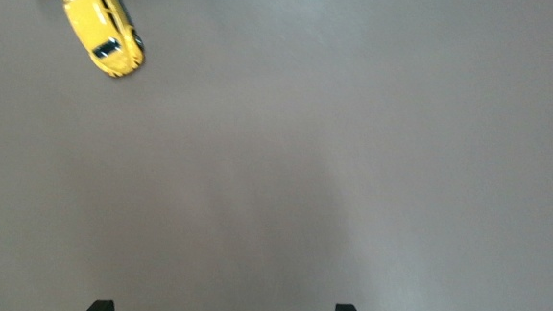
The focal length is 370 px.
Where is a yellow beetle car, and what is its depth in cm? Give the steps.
Position in the image: (95, 11)
Edge pixels: (74, 29), (122, 6)
Size in the image = √((122 - 74)² + (29 - 6)²) = 53 px
True size ≈ 4.9 cm
Depth = focal length × true size / size in the image = 370 × 4.9 / 53 = 34.2 cm
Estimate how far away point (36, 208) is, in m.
0.41
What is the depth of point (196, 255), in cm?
39.8
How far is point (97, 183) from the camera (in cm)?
39.2
